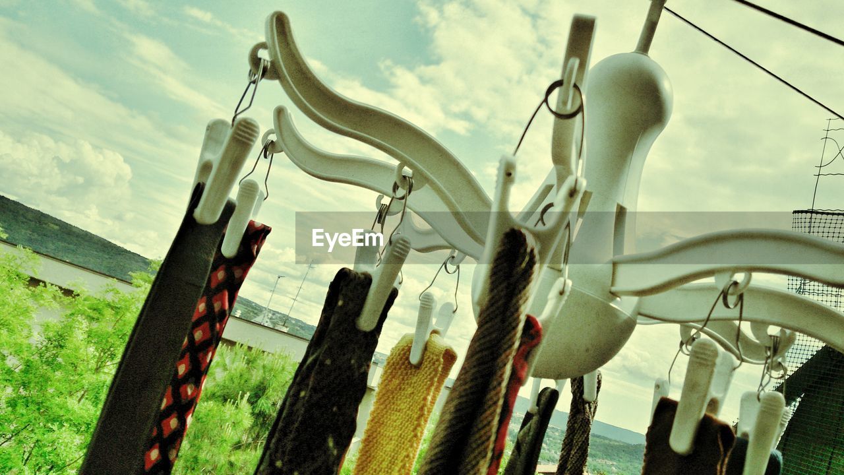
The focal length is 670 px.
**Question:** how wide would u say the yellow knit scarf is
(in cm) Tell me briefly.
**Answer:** My estimate is 5.2 cm.

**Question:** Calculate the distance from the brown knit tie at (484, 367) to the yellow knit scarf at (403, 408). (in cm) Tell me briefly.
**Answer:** It's about 18.8 cm.

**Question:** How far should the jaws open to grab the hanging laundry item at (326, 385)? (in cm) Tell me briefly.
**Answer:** Around 6.2 cm, I'd say.

